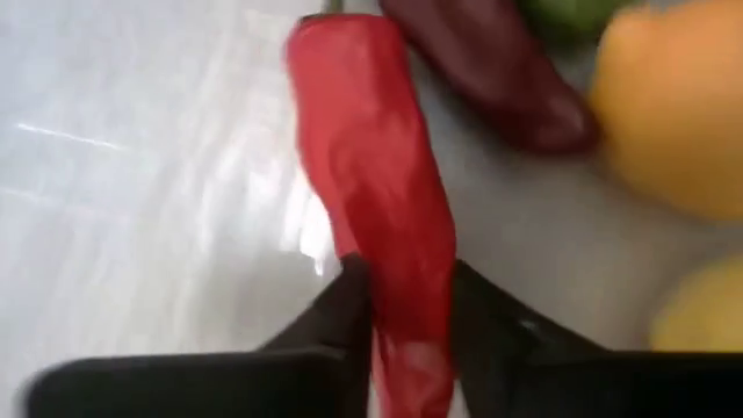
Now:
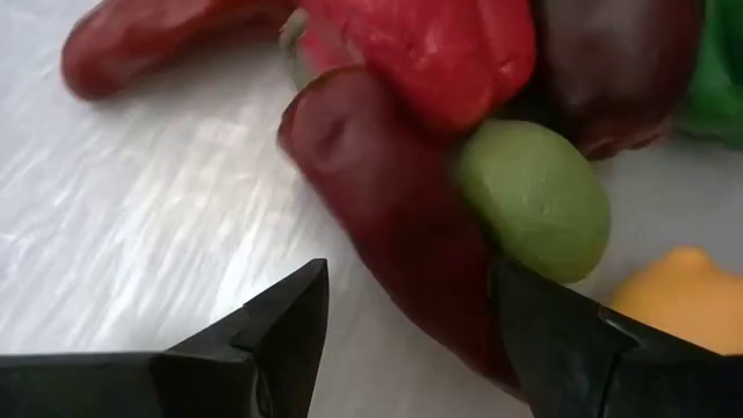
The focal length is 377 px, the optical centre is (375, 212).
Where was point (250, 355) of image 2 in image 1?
on the gripper
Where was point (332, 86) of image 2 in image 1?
moved
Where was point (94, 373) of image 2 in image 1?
on the gripper
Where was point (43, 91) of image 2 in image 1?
out of view
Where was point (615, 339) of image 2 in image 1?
on the gripper
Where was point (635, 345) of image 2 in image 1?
on the gripper
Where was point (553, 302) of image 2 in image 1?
on the gripper
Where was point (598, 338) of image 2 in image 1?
on the gripper
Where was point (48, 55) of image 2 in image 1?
out of view
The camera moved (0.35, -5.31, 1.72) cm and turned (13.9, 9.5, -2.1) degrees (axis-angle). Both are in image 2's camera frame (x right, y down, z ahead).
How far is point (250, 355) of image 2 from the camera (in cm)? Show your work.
Match in image 1: it moves with the camera, so can't triangulate
Estimated depth ≈ 5.7 cm
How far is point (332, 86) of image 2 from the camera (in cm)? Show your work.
Match in image 1: it moved, so can't triangulate
Estimated depth ≈ 10.8 cm
